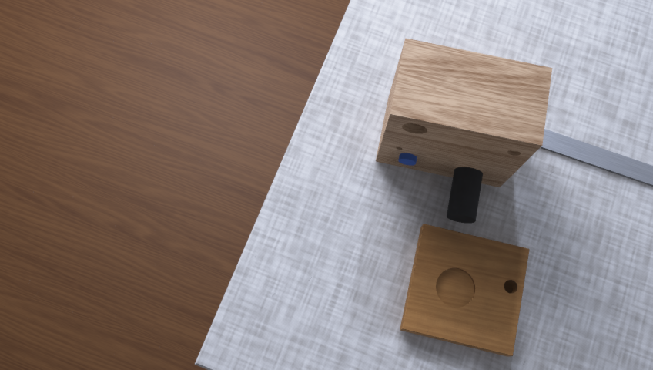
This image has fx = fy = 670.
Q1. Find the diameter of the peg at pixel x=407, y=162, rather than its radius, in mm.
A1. Approx. 18 millimeters.

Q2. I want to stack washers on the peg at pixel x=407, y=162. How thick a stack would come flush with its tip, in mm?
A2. Approx. 6 millimeters.

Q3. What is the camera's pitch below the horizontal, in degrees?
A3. Approx. 74 degrees.

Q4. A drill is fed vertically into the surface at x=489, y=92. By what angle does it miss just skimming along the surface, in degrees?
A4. Approx. 90 degrees.

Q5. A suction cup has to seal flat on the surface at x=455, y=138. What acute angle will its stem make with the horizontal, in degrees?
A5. Approx. 0 degrees.

